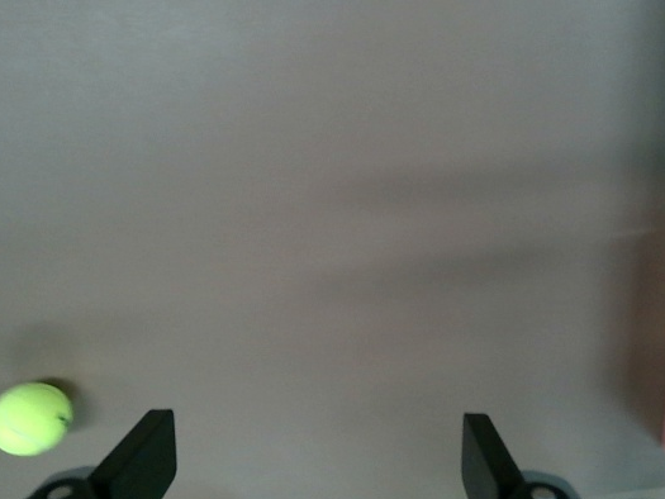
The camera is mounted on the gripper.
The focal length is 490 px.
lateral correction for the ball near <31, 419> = left
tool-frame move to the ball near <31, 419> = left 0.276 m, down 0.127 m, forward 0.259 m
